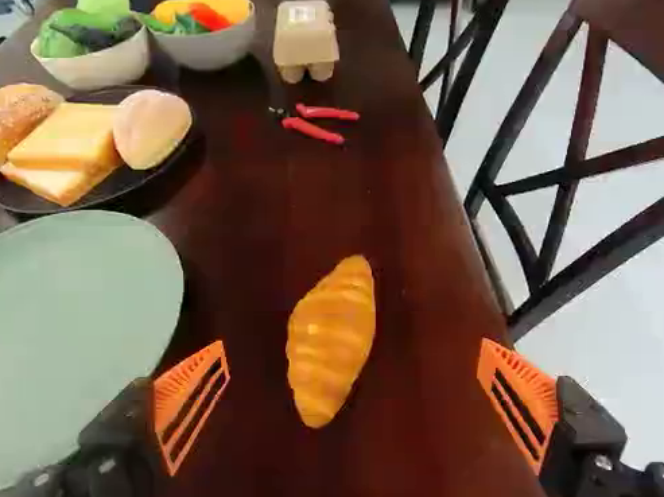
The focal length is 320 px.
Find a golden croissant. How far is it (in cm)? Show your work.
Location: (330, 340)
Endpoints: (330, 272), (330, 422)
Span in the image = 422 - 272 = 150 px
Actual span ≈ 11.4 cm
Distance = focal length * actual span / span in the image = 320 * 11.4 / 150 = 24.3 cm
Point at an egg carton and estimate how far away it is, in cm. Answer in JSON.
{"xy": [305, 35], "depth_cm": 43.6}
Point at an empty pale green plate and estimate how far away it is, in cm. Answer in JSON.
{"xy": [35, 330], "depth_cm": 26.2}
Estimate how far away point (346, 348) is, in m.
0.228
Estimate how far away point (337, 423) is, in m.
0.235
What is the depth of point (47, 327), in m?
0.263
